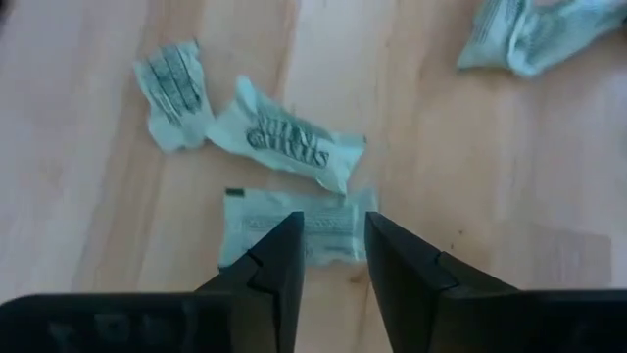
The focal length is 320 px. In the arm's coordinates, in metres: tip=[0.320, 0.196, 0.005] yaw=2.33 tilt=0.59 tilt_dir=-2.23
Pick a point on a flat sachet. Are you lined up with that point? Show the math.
Flat sachet: at (331, 231)
Where the gripper would land: (343, 229)
Gap right in the picture ≈ -0.005 m
Gap up in the picture ≈ -0.001 m
Picture right, in the arm's axes = (cos(yaw), sin(yaw)) = (cos(2.33), sin(2.33)) = (-0.688, 0.725)
Picture up, in the arm's axes = (-sin(yaw), cos(yaw)) = (-0.725, -0.688)
Move = gap right * picture right + gap up * picture up = -0.005 * (-0.688, 0.725) + (-0.001) * (-0.725, -0.688) = (0.004, -0.003) m
Goal = tip + move = (0.320, 0.196) + (0.004, -0.003) = (0.324, 0.193) m
Length of the move = sqrt(0.004^2 + (-0.003)^2) = 0.005 m
Lined up (within 0.02 m)? 0.005 < 0.02, so yes
